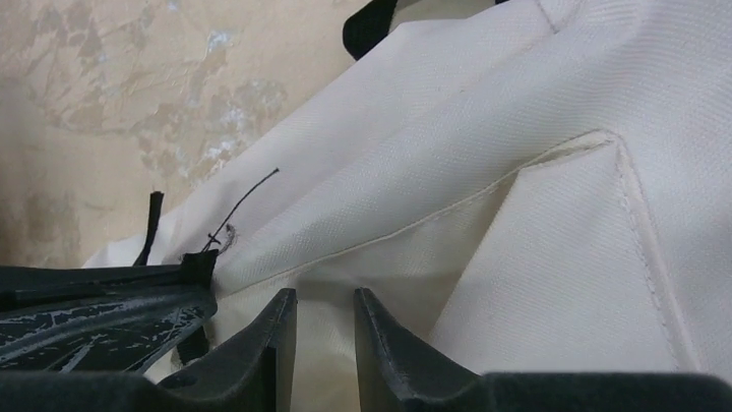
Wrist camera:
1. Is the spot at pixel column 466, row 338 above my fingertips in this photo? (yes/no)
No
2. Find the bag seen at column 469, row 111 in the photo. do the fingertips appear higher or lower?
Lower
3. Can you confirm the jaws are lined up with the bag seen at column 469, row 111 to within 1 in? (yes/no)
No
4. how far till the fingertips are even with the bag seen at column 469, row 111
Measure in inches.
1.0
